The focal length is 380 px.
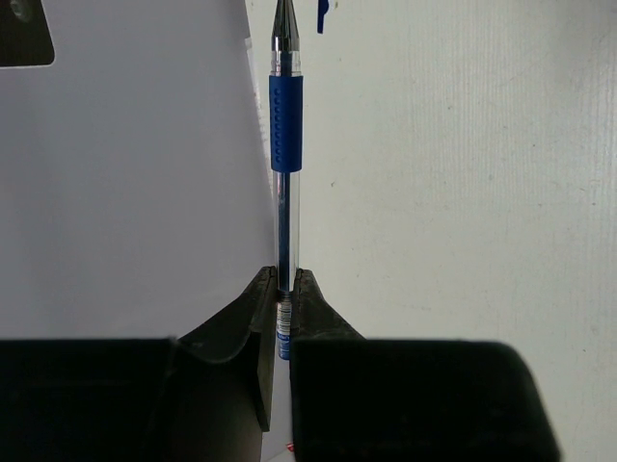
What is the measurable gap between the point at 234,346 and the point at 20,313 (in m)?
0.577

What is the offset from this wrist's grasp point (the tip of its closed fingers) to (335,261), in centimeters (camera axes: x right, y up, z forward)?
(5.5, -2.1, 39.1)

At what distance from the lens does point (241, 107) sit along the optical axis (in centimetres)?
63.8

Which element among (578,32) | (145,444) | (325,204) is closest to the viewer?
(145,444)

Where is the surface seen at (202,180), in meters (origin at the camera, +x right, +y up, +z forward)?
(-0.161, 0.089, 0.619)

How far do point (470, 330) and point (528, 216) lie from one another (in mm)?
133

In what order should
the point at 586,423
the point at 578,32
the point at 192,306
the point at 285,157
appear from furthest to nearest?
the point at 192,306 > the point at 586,423 > the point at 578,32 > the point at 285,157

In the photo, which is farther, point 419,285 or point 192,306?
point 192,306

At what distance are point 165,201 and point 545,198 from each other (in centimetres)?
50.4

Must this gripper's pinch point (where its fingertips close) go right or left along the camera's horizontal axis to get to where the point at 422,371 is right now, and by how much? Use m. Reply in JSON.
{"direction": "right", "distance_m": 0.016}

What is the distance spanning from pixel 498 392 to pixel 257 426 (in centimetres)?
6.2

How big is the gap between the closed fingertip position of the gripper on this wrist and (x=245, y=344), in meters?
0.074

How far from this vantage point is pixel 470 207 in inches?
13.11

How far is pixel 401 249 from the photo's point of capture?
421mm

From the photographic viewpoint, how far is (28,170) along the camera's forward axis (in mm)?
493

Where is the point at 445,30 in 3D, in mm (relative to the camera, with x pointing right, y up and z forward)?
(120, 169, 310)

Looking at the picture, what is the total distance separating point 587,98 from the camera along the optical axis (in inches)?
9.46

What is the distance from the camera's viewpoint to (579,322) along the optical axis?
0.279 meters

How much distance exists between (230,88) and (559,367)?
576 mm

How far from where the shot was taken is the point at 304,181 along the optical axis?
560 mm

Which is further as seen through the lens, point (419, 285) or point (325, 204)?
point (325, 204)

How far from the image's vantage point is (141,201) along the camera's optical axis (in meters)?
0.573

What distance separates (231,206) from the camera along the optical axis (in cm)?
65.2

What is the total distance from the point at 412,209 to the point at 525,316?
0.469 ft

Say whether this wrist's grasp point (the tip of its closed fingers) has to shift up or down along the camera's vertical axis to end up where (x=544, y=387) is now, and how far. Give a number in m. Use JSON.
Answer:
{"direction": "down", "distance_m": 0.113}

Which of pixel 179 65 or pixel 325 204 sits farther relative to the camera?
pixel 179 65

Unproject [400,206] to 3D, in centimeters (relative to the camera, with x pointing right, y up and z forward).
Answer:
(10.6, 3.0, 40.5)
